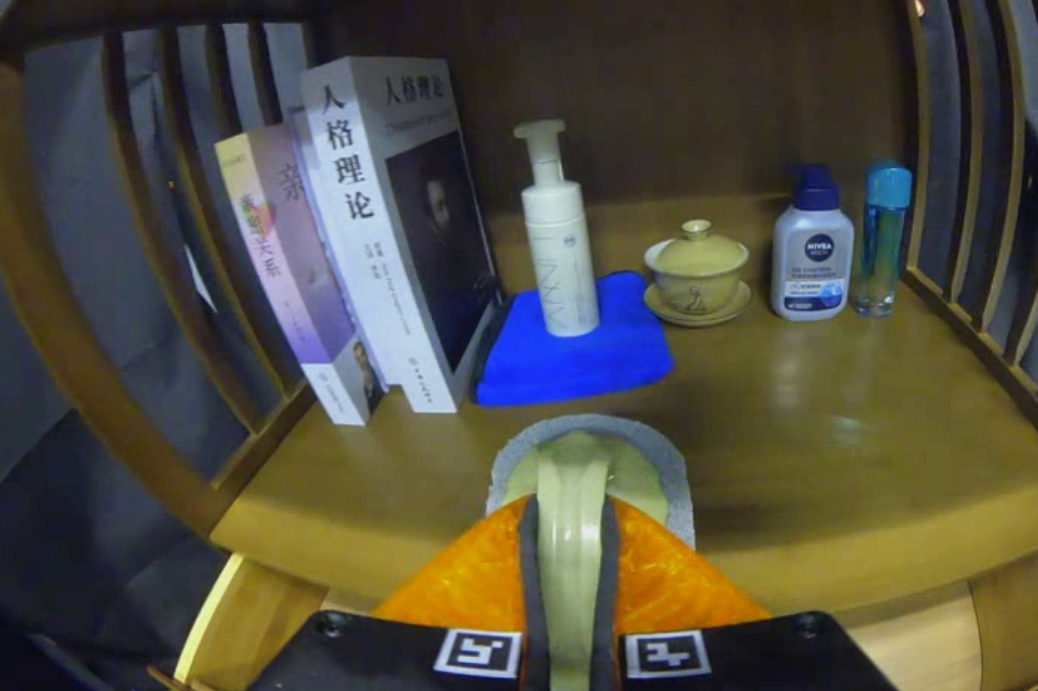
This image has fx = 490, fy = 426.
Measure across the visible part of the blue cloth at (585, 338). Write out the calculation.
Physical size ≈ 12.9 cm
Opposite edges: (486, 360), (661, 322)
Size in pixels = √((661 - 486)² + (360 - 322)²) = 179 px
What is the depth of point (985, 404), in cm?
23.1
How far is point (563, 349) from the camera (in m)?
0.336
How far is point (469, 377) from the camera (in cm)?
34.6
